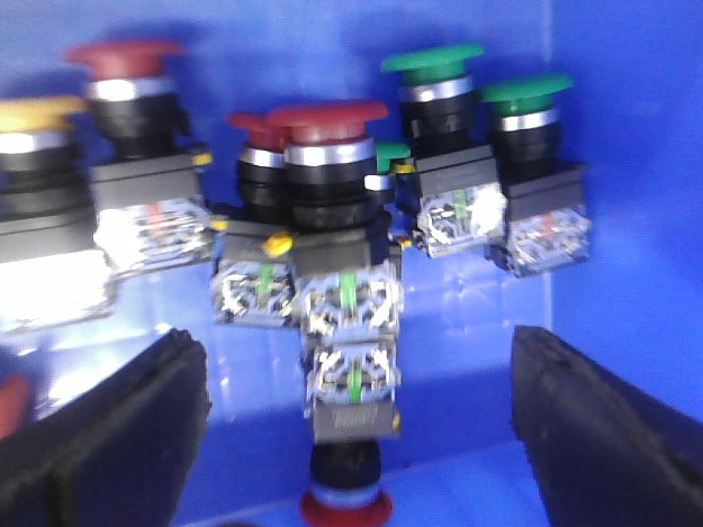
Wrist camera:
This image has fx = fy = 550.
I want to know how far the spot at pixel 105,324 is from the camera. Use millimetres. ~213 millimetres.
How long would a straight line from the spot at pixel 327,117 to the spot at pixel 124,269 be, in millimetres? ~84 millimetres.
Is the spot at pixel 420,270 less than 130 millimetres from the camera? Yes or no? No.
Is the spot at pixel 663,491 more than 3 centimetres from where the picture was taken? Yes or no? Yes.
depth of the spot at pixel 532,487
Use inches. ~10.4 inches.
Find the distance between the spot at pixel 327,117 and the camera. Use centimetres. ~16.8 centimetres.
